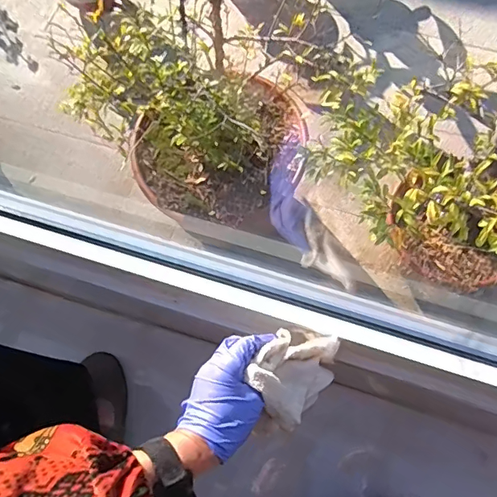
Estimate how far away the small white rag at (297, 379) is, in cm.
51.0
